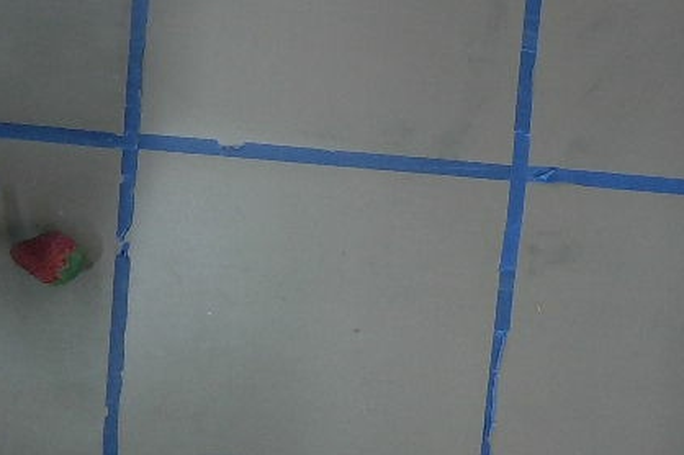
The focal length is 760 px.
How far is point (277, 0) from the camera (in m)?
0.466
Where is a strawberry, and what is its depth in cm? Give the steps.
Location: (51, 254)
Edge pixels: (32, 239), (70, 277)
Size in pixels = sqrt((70 - 32)^2 + (277 - 239)^2) = 54 px
Real size ≈ 3.2 cm
Depth = focal length * real size / size in pixels = 760 * 3.2 / 54 = 45.0 cm
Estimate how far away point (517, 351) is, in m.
0.485
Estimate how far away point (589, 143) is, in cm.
47.5
